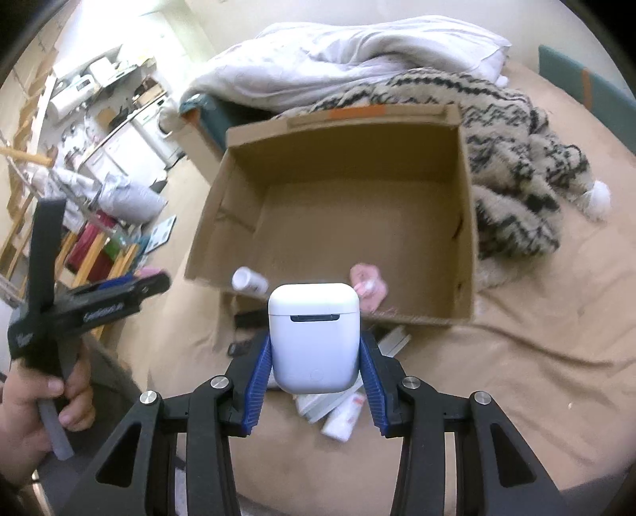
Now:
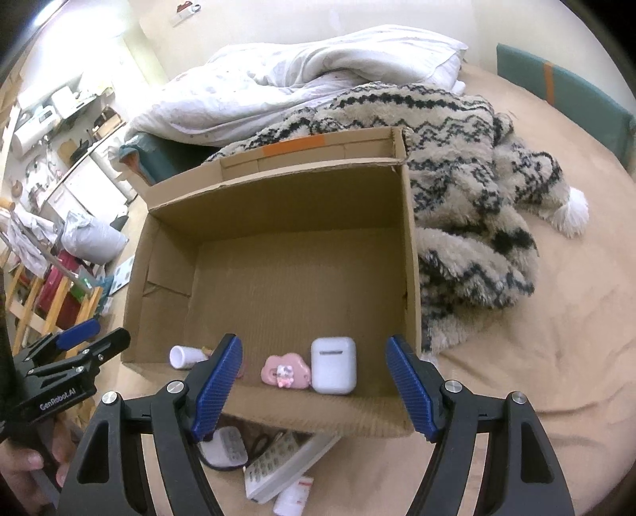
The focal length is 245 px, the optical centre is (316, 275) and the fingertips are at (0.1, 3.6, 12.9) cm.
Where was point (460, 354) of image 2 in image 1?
[497, 295]
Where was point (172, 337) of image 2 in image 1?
[237, 263]
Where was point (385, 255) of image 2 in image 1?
[438, 203]
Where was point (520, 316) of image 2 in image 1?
[548, 272]
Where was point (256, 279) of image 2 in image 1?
[321, 218]
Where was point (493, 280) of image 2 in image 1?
[526, 229]
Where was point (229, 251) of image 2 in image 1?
[297, 192]
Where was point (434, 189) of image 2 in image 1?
[479, 158]
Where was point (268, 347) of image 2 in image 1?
[332, 275]
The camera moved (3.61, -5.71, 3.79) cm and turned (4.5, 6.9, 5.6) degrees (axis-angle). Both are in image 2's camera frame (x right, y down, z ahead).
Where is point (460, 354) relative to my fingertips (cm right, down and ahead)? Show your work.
Same point in image 1: (497, 295)
Lens distortion: too large to triangulate
Depth ≈ 20.2 cm
Right of the camera ≈ 14.1 cm
Down from the camera ≈ 7.8 cm
Offset = (right, down, depth) - fingertips = (14.1, 7.8, 20.2) - (0.1, 3.6, 12.9) = (14.0, 4.2, 7.3) cm
Between the fingers? no
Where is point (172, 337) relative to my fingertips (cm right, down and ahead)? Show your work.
Same point in image 1: (237, 263)
Lens distortion: too large to triangulate
Depth ≈ 27.5 cm
Right of the camera ≈ -18.9 cm
Down from the camera ≈ 8.3 cm
Offset = (right, down, depth) - fingertips = (-18.9, 8.3, 27.5) - (0.1, 3.6, 12.9) = (-19.0, 4.7, 14.6) cm
Between the fingers? no
